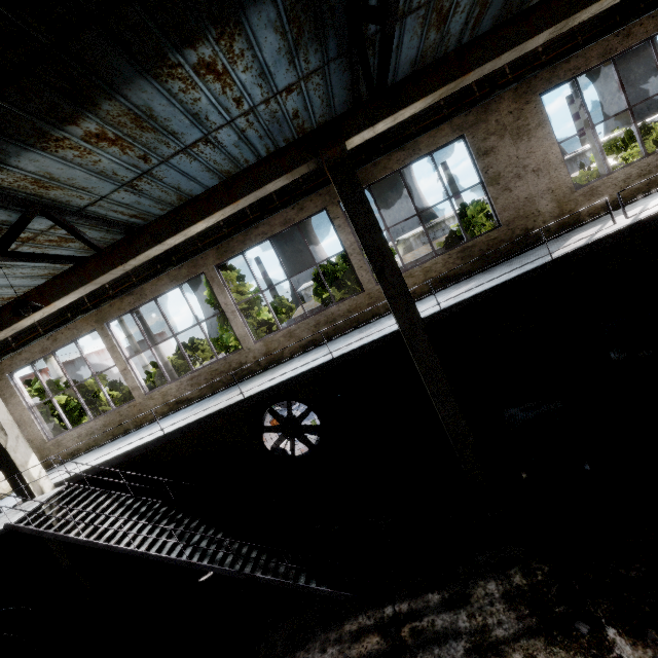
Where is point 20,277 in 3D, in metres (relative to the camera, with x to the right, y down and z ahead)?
(-8.63, -1.45, 9.19)

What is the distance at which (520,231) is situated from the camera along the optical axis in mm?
8938

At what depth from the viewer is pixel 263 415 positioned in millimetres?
10484

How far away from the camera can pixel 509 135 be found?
28.2 ft

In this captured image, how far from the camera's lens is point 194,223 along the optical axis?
6.60m

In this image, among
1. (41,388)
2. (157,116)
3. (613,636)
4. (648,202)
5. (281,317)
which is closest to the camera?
(613,636)

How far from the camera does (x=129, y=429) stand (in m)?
10.9

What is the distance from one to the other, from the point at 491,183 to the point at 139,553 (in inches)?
460

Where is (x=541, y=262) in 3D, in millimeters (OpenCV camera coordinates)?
(4409, -1377, 6832)

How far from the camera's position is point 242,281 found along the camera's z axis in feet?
91.4

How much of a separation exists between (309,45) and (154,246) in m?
4.78

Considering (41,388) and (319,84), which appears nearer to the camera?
(319,84)

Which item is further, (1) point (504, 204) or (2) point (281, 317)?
(2) point (281, 317)

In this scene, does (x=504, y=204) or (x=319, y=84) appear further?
(x=504, y=204)

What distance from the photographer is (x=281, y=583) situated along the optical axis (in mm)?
6074

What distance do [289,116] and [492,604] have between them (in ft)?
33.7

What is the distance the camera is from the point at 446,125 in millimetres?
8688

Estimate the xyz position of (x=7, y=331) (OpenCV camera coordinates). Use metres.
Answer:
(-7.37, 0.06, 7.55)

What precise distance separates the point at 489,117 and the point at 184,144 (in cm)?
760

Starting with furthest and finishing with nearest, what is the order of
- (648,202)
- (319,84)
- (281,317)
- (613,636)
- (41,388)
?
(41,388)
(281,317)
(648,202)
(319,84)
(613,636)

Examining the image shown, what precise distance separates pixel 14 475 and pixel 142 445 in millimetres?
2844

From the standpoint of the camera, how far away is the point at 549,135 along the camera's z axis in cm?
852

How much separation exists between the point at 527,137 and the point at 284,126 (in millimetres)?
6295
